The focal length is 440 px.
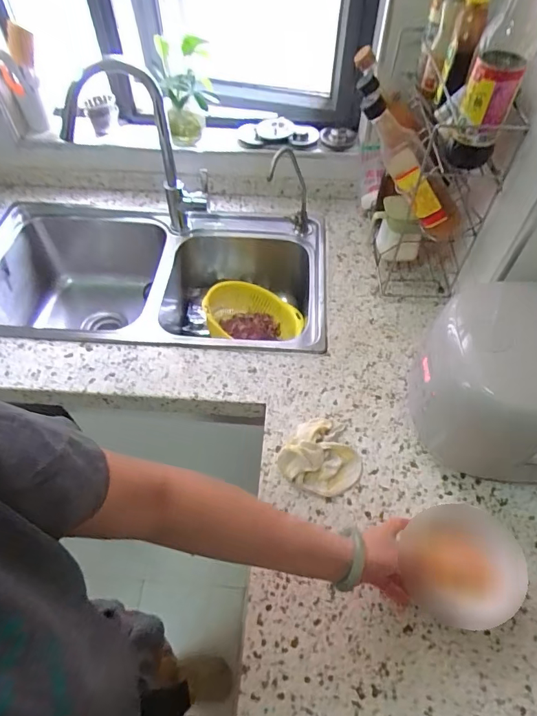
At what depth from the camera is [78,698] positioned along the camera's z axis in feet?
0.854

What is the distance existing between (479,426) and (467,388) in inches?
2.25

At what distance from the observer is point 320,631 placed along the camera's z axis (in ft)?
1.783

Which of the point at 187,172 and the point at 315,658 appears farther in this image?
the point at 187,172

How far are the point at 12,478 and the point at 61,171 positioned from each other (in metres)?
1.012

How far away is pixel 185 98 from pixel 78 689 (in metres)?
1.011

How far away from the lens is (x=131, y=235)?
3.404 ft

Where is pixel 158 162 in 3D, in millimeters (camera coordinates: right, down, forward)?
(-252, -449, 1006)

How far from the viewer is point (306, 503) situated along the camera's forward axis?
25.05 inches

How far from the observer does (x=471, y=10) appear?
2.022 feet

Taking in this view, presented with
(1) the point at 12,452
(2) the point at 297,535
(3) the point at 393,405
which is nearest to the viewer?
(1) the point at 12,452

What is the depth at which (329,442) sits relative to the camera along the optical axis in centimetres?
67.0

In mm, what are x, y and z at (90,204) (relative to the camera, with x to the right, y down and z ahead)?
(-425, -365, 1043)

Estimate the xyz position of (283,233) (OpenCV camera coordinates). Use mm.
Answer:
(33, -281, 987)

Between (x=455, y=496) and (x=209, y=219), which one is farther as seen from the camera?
(x=209, y=219)

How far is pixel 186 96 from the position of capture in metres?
0.929

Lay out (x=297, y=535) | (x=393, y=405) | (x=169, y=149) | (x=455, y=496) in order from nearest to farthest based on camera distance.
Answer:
(x=297, y=535)
(x=455, y=496)
(x=393, y=405)
(x=169, y=149)

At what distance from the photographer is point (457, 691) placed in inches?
20.09

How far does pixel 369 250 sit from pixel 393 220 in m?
0.136

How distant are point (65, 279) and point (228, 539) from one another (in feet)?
3.051

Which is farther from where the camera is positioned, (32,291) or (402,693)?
(32,291)

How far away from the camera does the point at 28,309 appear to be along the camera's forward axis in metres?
1.094

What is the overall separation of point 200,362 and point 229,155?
1.712 ft
